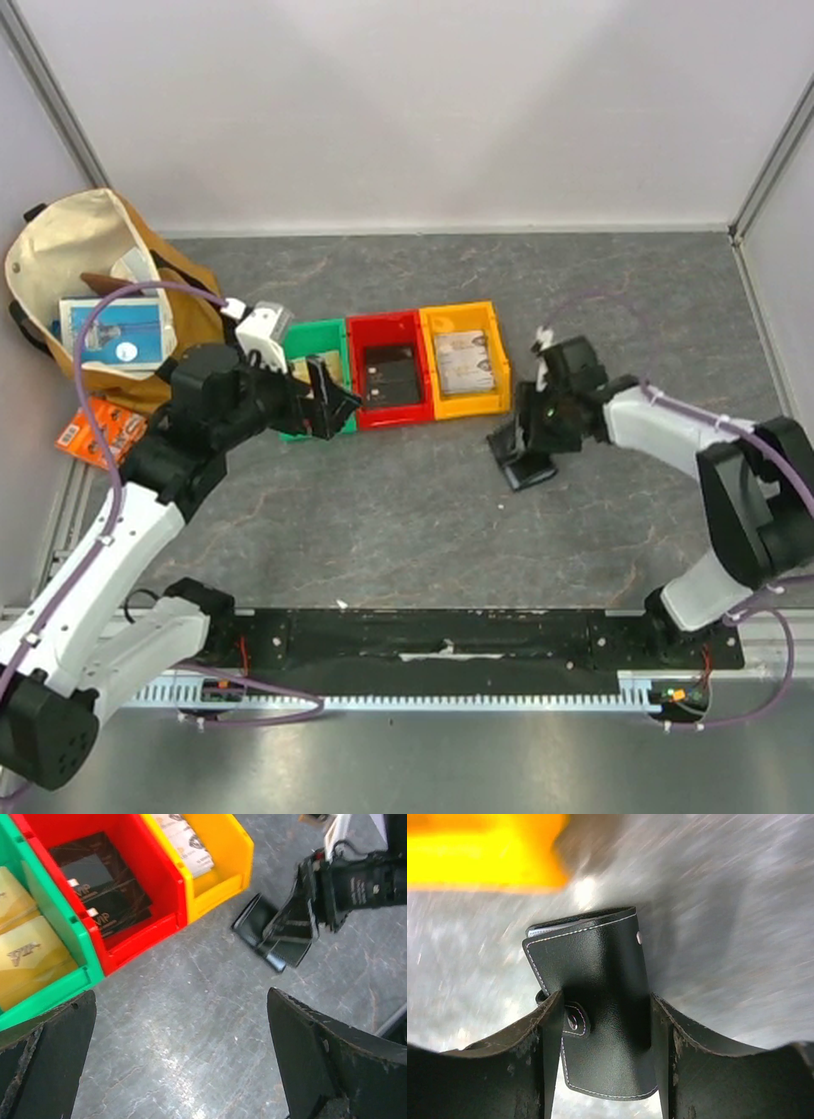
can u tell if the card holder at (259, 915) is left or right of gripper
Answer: right
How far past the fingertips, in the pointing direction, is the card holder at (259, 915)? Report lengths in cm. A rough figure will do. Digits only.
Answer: 25
